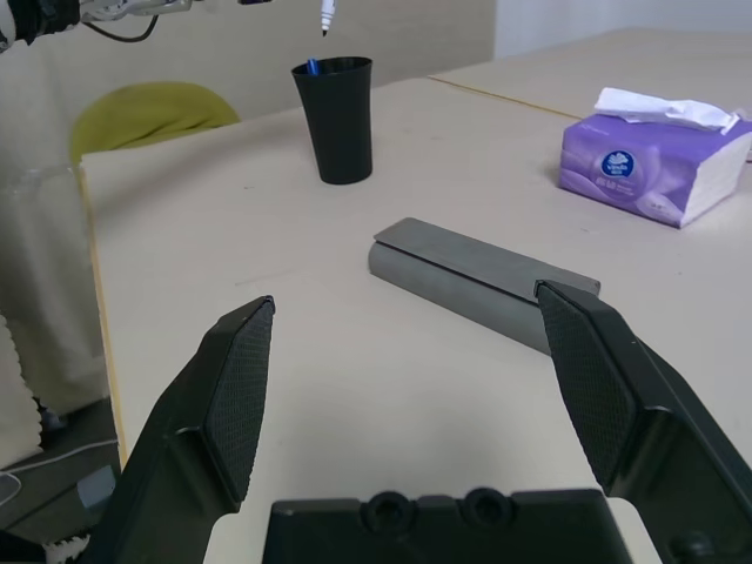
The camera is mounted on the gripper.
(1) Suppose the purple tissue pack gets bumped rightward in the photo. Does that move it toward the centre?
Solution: No.
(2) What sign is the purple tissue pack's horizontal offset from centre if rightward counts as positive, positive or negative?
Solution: Positive.
